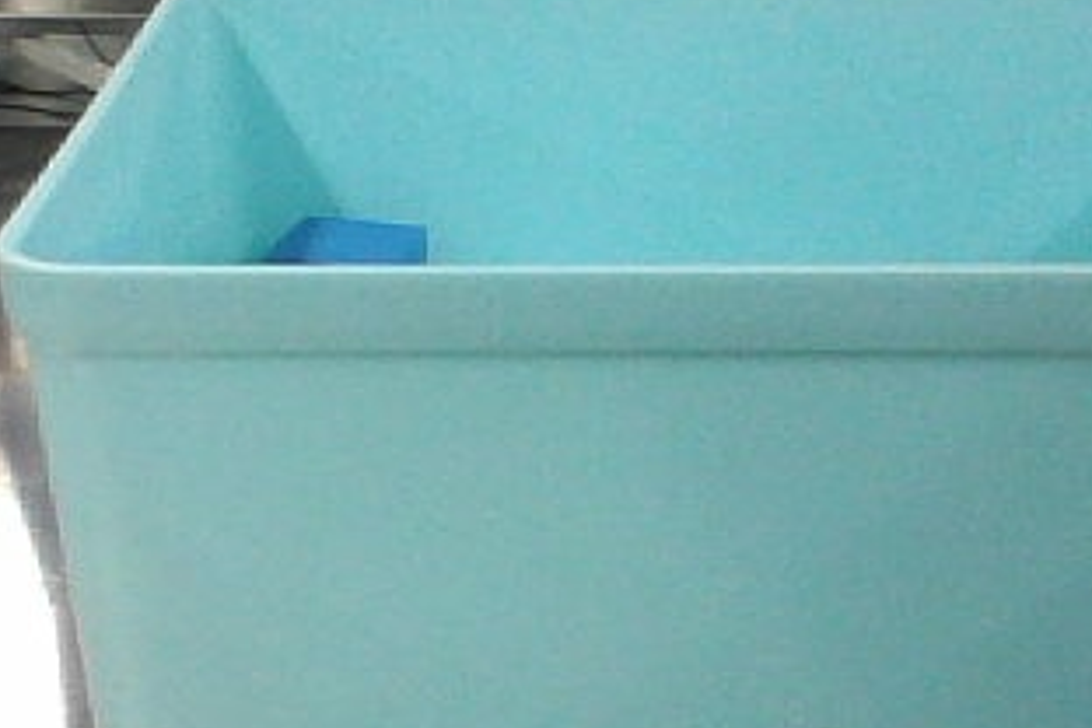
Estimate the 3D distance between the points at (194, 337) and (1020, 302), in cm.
12.3
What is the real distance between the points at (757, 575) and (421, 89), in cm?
23.9
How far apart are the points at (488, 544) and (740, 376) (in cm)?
4.9
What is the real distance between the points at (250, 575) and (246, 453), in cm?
2.2
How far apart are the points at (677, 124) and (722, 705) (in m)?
0.231
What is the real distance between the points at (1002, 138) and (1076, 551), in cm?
23.3
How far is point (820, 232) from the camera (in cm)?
49.1
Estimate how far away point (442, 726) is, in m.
0.293
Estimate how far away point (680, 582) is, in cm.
28.0
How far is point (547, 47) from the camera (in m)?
0.477
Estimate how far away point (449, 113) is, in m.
0.484
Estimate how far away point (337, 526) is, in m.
0.277
